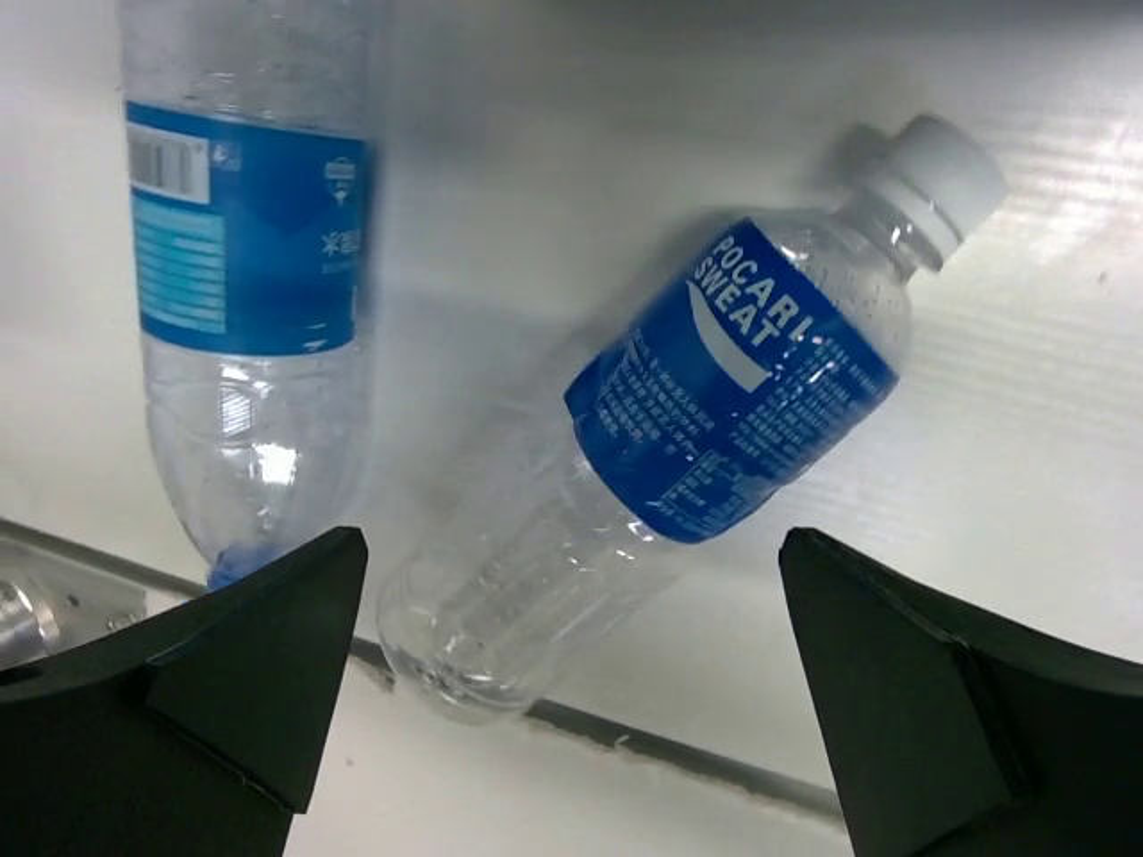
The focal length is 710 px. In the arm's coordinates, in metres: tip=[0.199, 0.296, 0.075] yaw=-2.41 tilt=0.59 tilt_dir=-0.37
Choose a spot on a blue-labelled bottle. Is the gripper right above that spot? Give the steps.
Blue-labelled bottle: pixel (772, 347)
Where the gripper would land: (611, 479)
Gap right in the image ≈ 0.038 m
Gap up in the image ≈ 0.036 m
Image right, in the arm's axes = (cos(yaw), sin(yaw)) = (cos(-2.41), sin(-2.41)) = (-0.744, -0.668)
Image up, in the arm's axes = (-sin(yaw), cos(yaw)) = (0.668, -0.744)
Move = gap right × image right + gap up × image up = 0.038 × (-0.744, -0.668) + 0.036 × (0.668, -0.744) = (-0.004, -0.052) m
New position = tip + move = (0.199, 0.296) + (-0.004, -0.052) = (0.195, 0.244) m
Length of the move = √((-0.004)² + (-0.052)²) = 0.052 m
Lined up (within 0.02 m)? 0.052 ≥ 0.02, so no
